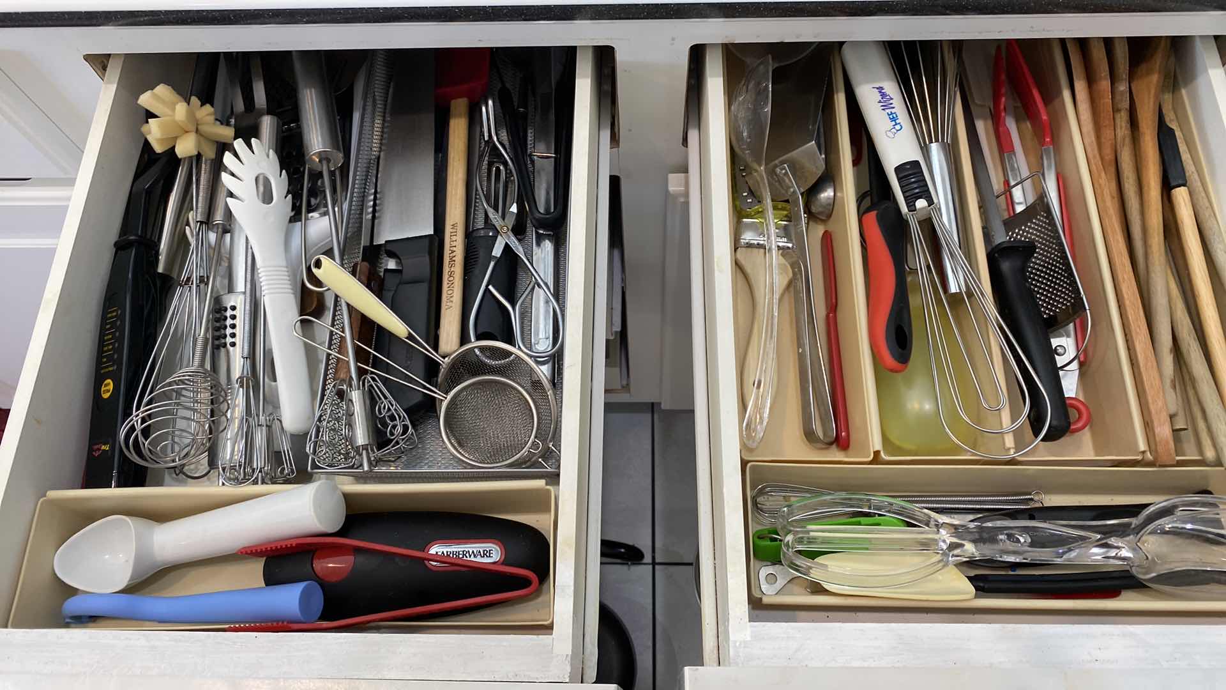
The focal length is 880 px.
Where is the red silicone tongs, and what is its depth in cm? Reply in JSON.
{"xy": [1051, 178], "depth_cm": 68.1}
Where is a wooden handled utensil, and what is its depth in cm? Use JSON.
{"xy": [1124, 279], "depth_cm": 62.0}
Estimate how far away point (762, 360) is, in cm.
67.0
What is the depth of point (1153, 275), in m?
0.623
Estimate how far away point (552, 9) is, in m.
0.581
